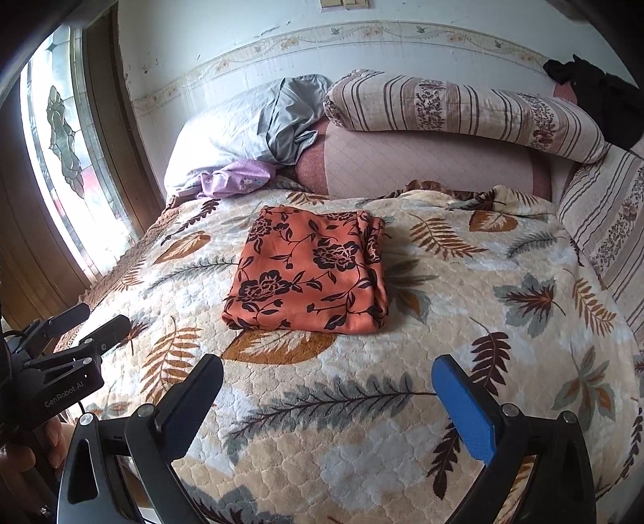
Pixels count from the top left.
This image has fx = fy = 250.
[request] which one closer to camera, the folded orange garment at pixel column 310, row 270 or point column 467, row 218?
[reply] the folded orange garment at pixel column 310, row 270
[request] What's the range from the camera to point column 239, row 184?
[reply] 62.0cm
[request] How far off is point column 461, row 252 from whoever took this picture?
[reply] 42.0cm
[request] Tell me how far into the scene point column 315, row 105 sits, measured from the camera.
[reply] 68.2cm
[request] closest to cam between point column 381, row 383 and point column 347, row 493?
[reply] point column 347, row 493
